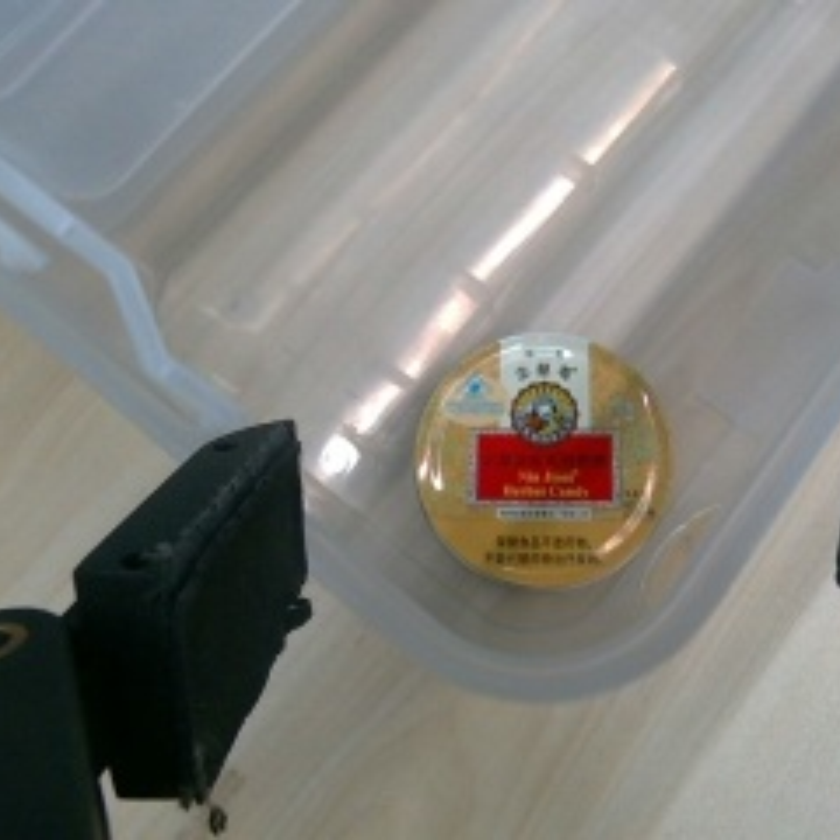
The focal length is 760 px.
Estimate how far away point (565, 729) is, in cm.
21.2
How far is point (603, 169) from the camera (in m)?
0.253
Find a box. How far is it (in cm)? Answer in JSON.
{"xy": [274, 197], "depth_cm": 25.3}
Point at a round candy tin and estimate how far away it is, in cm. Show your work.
Position in the image: (540, 446)
Opposite edges: (418, 460), (670, 460)
Span in the image = 670 - 418 = 252 px
Physical span ≈ 6.8 cm
Depth = focal length * physical span / span in the image = 760 * 6.8 / 252 = 20.5 cm
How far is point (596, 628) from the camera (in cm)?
21.8
